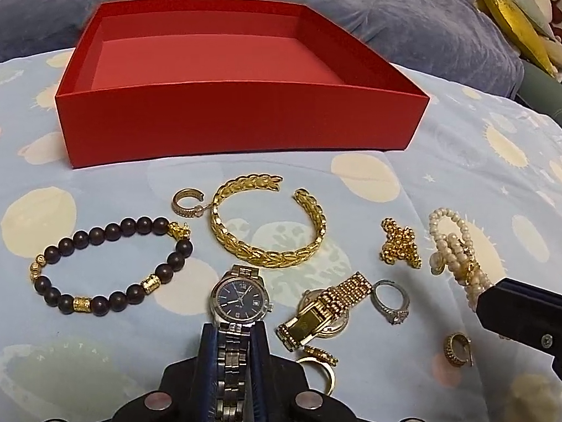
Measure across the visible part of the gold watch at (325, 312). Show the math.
Physical size ≈ 2.3 cm
Edges: (304, 295), (344, 328)
Apparent size = √((344 − 304)² + (328 − 295)²) = 52 px
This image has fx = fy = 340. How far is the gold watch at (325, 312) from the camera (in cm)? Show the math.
Distance from the camera = focal length × physical size / apparent size = 340 × 2.3 / 52 = 15.0 cm
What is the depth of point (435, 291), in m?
0.16
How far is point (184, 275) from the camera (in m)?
0.15
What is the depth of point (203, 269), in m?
0.15
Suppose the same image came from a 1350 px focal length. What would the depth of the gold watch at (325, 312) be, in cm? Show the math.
Distance from the camera = focal length × physical size / apparent size = 1350 × 2.3 / 52 = 59.7 cm
